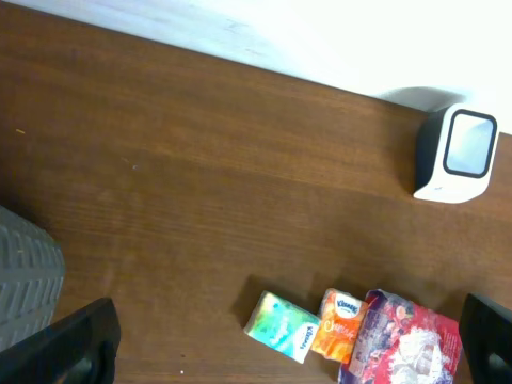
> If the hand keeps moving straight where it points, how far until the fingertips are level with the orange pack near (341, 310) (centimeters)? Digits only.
24.5
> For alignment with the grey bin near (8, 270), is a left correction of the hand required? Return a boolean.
true
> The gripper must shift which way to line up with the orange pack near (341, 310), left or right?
right
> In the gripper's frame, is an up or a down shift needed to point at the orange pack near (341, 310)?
down
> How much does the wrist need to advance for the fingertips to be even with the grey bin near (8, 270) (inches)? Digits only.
4.1
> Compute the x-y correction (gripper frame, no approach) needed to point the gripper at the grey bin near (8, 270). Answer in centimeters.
18.1 left and 6.8 down
